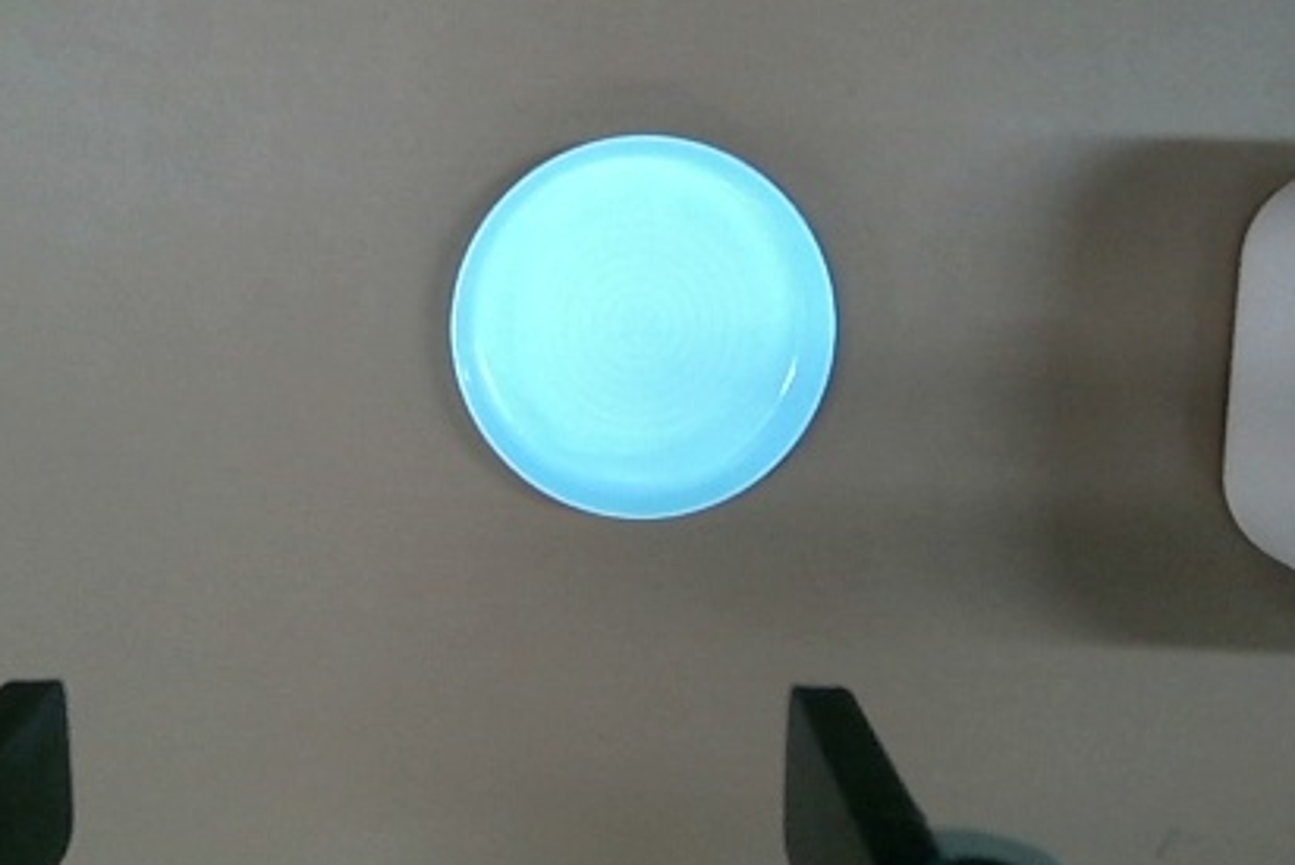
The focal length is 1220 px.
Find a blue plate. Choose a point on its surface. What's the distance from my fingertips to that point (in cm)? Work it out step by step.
Where the fingertips would meet: at (426, 754), depth ≈ 16.4 cm
Blue plate: at (642, 331), depth ≈ 60.4 cm
Forward = object depth - fingertip depth = 60.4 - 16.4 = 44.0 cm
Right of the fingertips ≈ 7.9 cm
Down from the fingertips ≈ -4.3 cm
Distance = sqrt(forward^2 + right^2 + down^2) = sqrt(44.0^2 + 7.9^2 + (-4.3)^2) = 44.9 cm
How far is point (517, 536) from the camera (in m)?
0.61
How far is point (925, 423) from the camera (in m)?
0.61
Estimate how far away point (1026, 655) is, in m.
0.62
